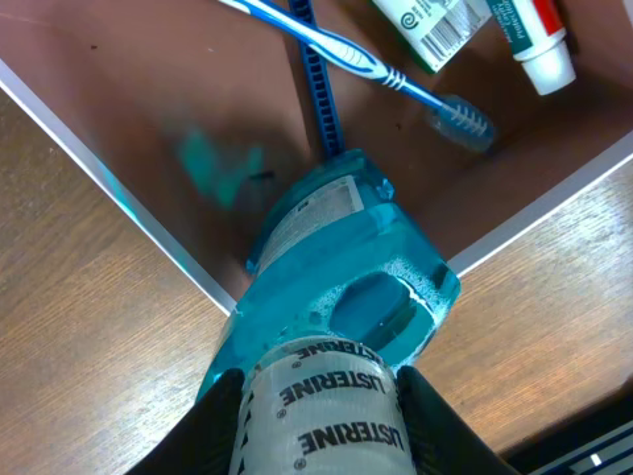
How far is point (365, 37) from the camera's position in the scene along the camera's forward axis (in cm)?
22.2

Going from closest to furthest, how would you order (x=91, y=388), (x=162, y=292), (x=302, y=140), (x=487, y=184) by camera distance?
1. (x=487, y=184)
2. (x=302, y=140)
3. (x=162, y=292)
4. (x=91, y=388)

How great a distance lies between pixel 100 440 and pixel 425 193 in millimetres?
290

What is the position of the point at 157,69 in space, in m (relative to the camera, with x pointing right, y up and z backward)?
(-0.083, 0.088, -0.224)

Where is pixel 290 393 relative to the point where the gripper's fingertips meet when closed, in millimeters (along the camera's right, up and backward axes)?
(-6, 6, 17)

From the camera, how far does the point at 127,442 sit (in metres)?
0.317

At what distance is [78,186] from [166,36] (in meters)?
0.099

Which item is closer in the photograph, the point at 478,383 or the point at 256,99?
the point at 256,99

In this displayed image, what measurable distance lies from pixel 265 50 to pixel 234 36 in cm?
1.7

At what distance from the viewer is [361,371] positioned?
0.272ft

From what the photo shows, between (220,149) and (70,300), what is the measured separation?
5.49 inches

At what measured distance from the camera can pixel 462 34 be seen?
194mm

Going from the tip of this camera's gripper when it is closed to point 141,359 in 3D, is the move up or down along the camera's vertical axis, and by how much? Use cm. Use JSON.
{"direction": "down", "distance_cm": 4.9}

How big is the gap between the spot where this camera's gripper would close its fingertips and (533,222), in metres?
0.119

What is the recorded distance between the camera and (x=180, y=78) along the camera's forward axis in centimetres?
22.6

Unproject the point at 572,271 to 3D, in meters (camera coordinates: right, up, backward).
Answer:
(0.172, -0.022, -0.281)

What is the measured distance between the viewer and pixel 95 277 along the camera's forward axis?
0.268m

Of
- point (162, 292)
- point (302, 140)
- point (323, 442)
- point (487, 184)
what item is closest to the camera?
point (323, 442)

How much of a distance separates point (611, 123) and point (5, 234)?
0.325 metres

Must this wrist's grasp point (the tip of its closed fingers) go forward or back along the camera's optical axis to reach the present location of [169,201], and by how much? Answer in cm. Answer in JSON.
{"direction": "forward", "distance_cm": 10.0}

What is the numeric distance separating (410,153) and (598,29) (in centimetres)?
10.3

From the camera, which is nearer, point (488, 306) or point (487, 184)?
point (487, 184)

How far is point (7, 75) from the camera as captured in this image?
14.3 centimetres

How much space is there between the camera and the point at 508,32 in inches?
7.17

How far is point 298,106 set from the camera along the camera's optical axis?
234 mm

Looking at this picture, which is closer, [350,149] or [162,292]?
[350,149]

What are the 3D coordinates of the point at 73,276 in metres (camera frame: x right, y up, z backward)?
(-0.151, -0.024, -0.267)
